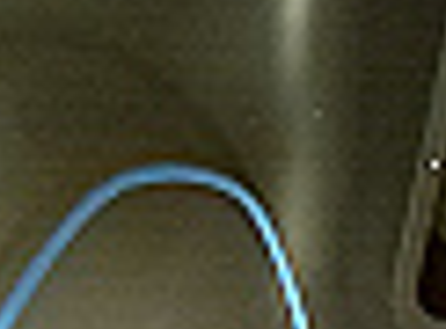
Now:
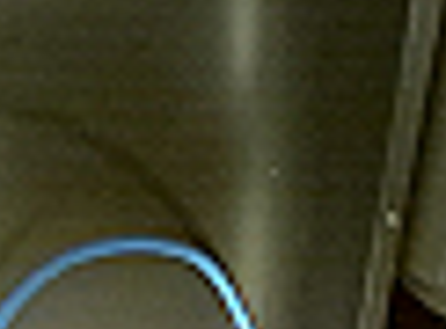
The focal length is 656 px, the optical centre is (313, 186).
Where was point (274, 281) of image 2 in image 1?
[314, 227]
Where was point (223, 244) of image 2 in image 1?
[267, 188]
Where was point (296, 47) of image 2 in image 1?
out of view
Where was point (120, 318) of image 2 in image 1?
[167, 252]
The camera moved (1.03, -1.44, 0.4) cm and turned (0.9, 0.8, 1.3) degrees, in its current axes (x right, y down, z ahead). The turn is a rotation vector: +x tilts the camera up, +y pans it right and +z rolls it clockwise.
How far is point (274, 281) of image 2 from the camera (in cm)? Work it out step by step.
Same point in image 1: (314, 227)
Lens distortion: small
Corrected for the turn = (314, 227) rotated by (-0.9, -0.8, -1.3) degrees = (306, 237)
Shift in y = 237 - 281 = -44 px
Pixels from centre = 237 - 186 = 51 px
Depth = (focal length * move down - pixels from centre * move ahead) / shift = (656 * (-1.44) - 51 * 0.4) / (-44) = (-944.64 - 20.4) / (-44) = -965.04 / (-44) = 21.9 cm
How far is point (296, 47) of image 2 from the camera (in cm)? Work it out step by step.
Same point in image 1: out of view, so can't triangulate
Depth by eye ~ 18.1 cm
